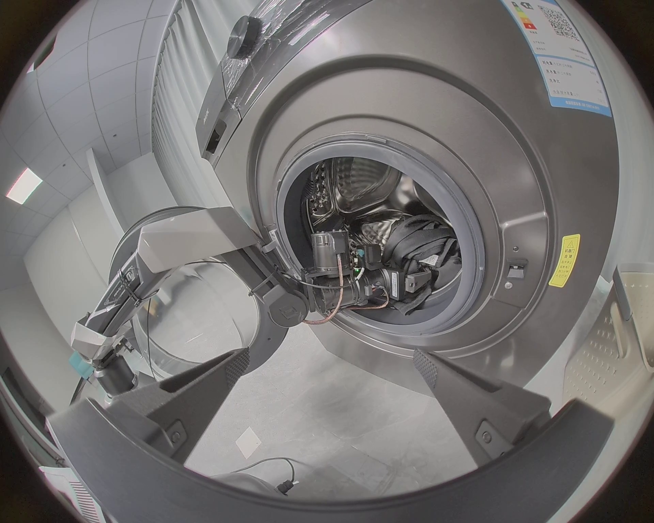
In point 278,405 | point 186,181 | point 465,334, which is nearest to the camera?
point 465,334

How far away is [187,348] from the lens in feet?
1.083

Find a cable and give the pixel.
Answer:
(286, 487)

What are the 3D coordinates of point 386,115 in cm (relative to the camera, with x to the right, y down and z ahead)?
(5.0, -12.3, 11.9)

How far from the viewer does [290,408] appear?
510 mm

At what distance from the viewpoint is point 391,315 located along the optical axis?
0.324m

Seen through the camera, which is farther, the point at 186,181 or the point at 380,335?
the point at 186,181

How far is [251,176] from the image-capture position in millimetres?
276

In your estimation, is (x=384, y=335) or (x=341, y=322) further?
(x=341, y=322)

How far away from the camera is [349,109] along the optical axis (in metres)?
0.131

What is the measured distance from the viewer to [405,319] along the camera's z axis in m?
0.294

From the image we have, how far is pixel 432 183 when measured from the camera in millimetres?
130

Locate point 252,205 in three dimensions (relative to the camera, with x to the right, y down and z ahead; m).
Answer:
(-0.151, -0.112, 0.331)

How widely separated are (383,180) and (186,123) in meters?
1.928

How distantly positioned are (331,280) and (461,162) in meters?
0.213

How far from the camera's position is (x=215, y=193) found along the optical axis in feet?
5.034

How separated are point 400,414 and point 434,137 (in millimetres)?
605

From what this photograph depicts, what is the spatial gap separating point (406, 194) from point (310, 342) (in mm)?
692
